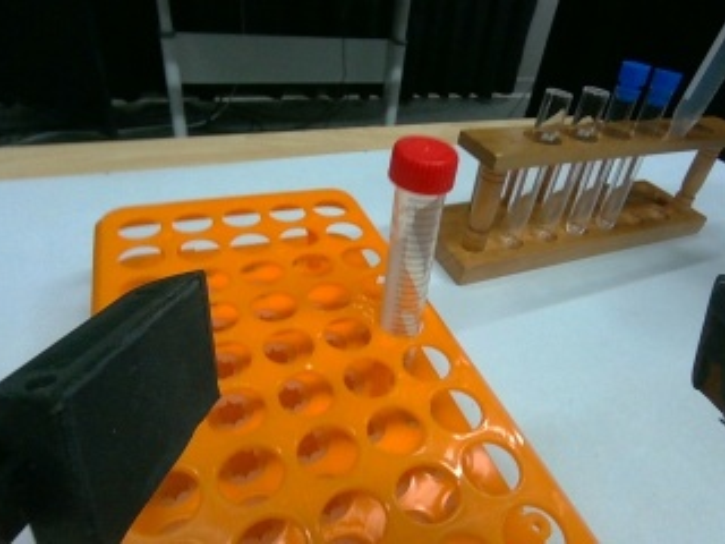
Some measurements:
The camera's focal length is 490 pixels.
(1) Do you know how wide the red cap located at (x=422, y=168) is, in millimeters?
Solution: 20 millimeters.
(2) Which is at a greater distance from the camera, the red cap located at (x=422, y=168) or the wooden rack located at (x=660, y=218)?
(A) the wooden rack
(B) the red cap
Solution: A
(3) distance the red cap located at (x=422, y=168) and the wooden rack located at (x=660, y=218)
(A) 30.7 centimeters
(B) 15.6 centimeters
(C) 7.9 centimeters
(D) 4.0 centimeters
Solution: A
